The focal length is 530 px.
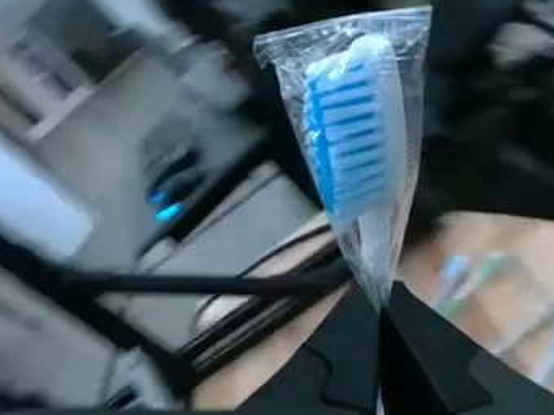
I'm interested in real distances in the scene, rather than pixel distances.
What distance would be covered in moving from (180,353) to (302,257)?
21.5cm

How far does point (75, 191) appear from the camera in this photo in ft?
15.401

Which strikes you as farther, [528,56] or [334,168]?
[528,56]

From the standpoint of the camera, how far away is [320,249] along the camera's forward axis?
28.39 inches

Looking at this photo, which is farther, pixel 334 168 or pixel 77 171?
pixel 77 171

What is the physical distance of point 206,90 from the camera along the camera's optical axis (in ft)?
4.121

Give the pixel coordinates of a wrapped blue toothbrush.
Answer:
(357,119)

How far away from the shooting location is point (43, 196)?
13.789ft

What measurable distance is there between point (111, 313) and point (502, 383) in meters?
0.650

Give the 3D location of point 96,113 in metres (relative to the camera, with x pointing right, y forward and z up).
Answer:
(-1.533, 4.706, 0.812)

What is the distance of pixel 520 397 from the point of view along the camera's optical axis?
0.058m

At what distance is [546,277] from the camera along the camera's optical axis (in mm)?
473

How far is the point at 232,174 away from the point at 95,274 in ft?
1.467

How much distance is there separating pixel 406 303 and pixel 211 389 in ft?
2.180

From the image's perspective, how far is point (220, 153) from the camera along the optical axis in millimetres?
1101

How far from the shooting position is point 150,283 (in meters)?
0.642

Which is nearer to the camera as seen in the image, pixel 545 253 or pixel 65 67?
pixel 545 253

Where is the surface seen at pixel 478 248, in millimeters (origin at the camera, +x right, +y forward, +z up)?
(219, 555, -44)
